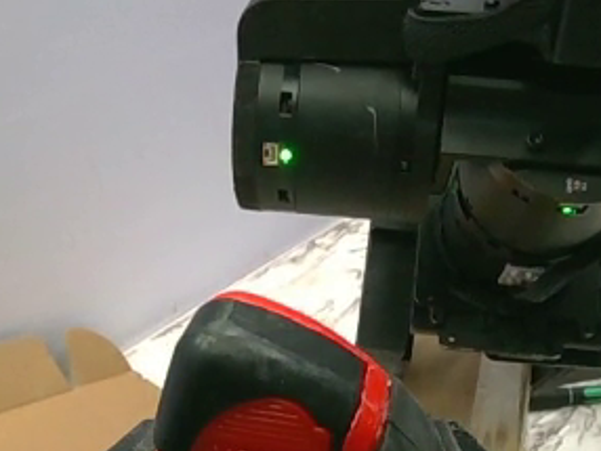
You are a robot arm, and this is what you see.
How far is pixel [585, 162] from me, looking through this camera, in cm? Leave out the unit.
23.1
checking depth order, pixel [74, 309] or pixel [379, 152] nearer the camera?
pixel [379, 152]
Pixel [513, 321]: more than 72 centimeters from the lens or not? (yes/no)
no
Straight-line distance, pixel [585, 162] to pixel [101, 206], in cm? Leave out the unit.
58.0
